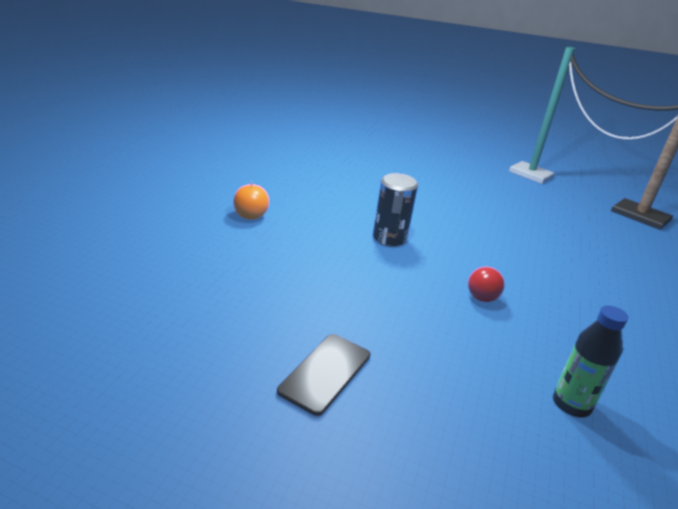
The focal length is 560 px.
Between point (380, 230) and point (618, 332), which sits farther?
point (380, 230)

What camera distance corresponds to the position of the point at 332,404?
706mm

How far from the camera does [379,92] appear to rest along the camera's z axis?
6.180ft

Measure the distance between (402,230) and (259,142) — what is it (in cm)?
55.7

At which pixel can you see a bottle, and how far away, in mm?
(591, 363), 693 mm

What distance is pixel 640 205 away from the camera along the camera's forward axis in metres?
1.246

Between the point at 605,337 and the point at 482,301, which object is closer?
the point at 605,337

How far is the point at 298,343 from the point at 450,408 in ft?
0.733

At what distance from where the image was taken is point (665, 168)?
1.190 meters

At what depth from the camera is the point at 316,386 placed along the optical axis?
718 mm

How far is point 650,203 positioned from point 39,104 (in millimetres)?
1545

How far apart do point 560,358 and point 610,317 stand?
17.8cm

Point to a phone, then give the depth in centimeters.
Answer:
(323, 374), 73.7 centimeters

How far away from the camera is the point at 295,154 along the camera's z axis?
1374 millimetres

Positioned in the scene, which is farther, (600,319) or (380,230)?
(380,230)

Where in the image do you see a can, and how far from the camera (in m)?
(394,209), 1.001 m

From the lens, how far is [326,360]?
76.1 cm

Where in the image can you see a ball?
(486, 284)

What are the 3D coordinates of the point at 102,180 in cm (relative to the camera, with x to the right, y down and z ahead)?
(-50.2, -15.6, 115.5)

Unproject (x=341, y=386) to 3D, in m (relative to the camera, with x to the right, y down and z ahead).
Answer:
(0.003, 0.170, 0.723)

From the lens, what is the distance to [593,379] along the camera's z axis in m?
0.702
